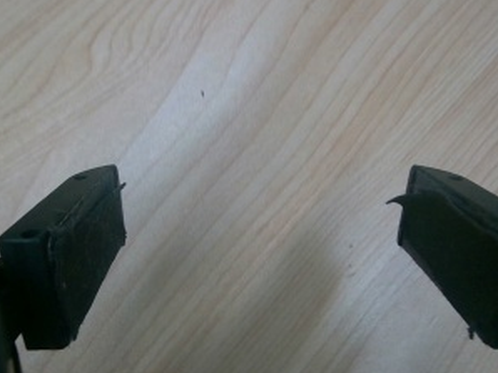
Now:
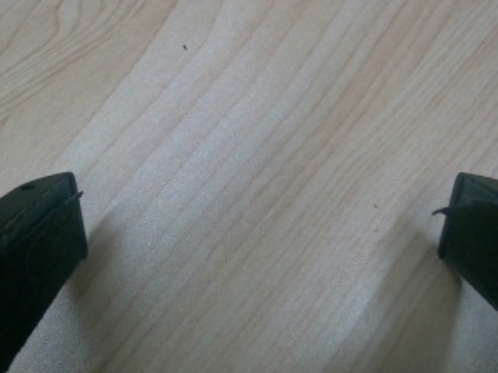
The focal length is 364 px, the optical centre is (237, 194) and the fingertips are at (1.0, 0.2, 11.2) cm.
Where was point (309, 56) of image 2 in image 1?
[309, 108]
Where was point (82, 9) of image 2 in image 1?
[112, 48]
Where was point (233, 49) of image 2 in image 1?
[244, 97]
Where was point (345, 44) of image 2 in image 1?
[339, 99]
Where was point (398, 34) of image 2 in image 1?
[384, 92]
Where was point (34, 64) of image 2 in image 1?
[71, 100]
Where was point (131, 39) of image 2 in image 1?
[156, 81]
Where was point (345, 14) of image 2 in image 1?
[341, 70]
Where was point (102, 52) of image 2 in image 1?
[131, 93]
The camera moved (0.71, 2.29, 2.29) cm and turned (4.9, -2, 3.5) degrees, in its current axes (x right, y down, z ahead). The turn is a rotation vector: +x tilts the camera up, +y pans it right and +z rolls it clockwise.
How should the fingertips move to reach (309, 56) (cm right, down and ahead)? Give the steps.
In image 1: (309, 108)
Lens distortion: small
With the camera's turn undone = (309, 108) rotated by (-4.9, 2, -3.5) degrees = (317, 135)
Shift in y = 135 - 56 = 79 px
Pixels from centre = 135 - 194 = -59 px
Depth = (focal length × move down - pixels from centre × move ahead) / shift = (364 × 2.29 - (-59) × 2.29) / 79 = (833.56 - (-135.11)) / 79 = 968.67 / 79 = 12.3 cm
Right of the camera = (x - centre x) × depth / focal length = (309 - 237) × 12.3 / 364 = 2.4 cm
Down from the camera = (y - centre y) × depth / focal length = (56 - 194) × 12.3 / 364 = -4.7 cm
From the fingertips = (right, down, depth) - fingertips = (2.4, -4.7, 12.3) - (1.0, 0.2, 11.2) = (1.4, -4.9, 1.1) cm
Between the fingers? no
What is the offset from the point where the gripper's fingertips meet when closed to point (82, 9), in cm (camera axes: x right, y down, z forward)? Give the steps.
In image 1: (112, 48)
Lens distortion: small
With the camera's turn undone = (112, 48) rotated by (-4.9, 2, -3.5) degrees = (122, 92)
Shift in y = 92 - 9 = 83 px
Pixels from centre = 92 - 194 = -102 px
Depth = (focal length × move down - pixels from centre × move ahead) / shift = (364 × 2.29 - (-102) × 2.29) / 83 = (833.56 - (-233.58)) / 83 = 1067.14 / 83 = 12.9 cm
Right of the camera = (x - centre x) × depth / focal length = (82 - 237) × 12.9 / 364 = -5.5 cm
Down from the camera = (y - centre y) × depth / focal length = (9 - 194) × 12.9 / 364 = -6.6 cm
From the fingertips = (right, down, depth) - fingertips = (-5.5, -6.6, 12.9) - (1.0, 0.2, 11.2) = (-6.5, -6.8, 1.7) cm
Between the fingers? no
